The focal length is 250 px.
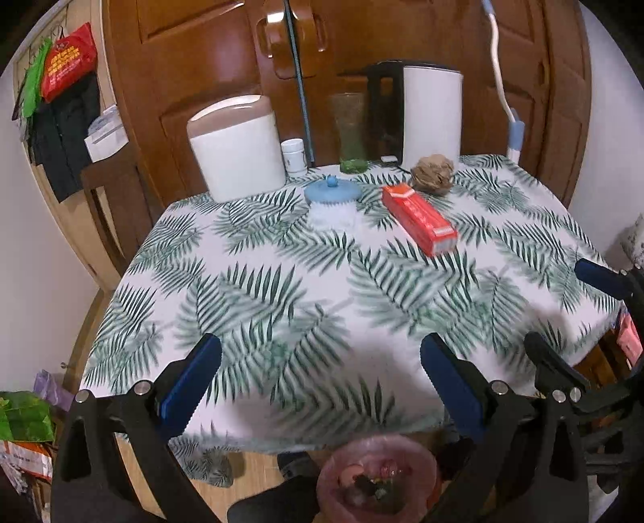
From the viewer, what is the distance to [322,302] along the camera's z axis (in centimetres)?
24.5

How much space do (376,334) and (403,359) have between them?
0.033 metres

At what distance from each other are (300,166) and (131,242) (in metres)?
0.718

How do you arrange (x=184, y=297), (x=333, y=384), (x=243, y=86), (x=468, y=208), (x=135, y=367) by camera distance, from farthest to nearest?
1. (x=243, y=86)
2. (x=468, y=208)
3. (x=184, y=297)
4. (x=135, y=367)
5. (x=333, y=384)

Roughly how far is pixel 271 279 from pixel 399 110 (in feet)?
1.187

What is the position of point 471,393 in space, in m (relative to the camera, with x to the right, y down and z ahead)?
(0.051, 0.042, 0.063)

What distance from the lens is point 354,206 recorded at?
347 millimetres

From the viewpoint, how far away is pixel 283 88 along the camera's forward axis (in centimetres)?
37.9

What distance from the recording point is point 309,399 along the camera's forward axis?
0.177 m

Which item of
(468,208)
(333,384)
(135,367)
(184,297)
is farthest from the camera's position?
(468,208)

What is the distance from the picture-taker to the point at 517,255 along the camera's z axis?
9.70 inches

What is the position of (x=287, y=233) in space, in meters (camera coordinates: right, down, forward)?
(-0.042, -0.047, 0.337)

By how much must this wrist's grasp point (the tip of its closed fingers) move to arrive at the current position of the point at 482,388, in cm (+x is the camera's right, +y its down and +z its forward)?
(5.6, 0.7, -6.7)

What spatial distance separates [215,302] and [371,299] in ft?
0.559

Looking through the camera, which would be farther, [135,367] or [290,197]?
[290,197]

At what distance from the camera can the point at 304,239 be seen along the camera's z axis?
1.056 ft

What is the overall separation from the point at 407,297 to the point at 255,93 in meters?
0.443

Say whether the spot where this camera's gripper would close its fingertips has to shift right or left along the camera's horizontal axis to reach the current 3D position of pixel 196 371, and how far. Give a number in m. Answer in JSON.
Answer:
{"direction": "left", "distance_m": 0.047}

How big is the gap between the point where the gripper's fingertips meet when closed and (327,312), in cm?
10.6

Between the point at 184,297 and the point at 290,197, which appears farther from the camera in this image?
the point at 290,197

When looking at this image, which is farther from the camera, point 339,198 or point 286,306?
point 339,198

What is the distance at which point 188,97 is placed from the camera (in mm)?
357

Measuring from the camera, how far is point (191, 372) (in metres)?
0.079

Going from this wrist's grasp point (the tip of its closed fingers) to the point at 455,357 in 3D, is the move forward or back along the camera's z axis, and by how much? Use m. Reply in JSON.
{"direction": "back", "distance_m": 0.048}

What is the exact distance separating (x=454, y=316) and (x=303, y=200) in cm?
29.3

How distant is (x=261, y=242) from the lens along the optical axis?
33.2cm

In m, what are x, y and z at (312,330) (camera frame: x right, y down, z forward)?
(-0.006, 0.059, 0.223)
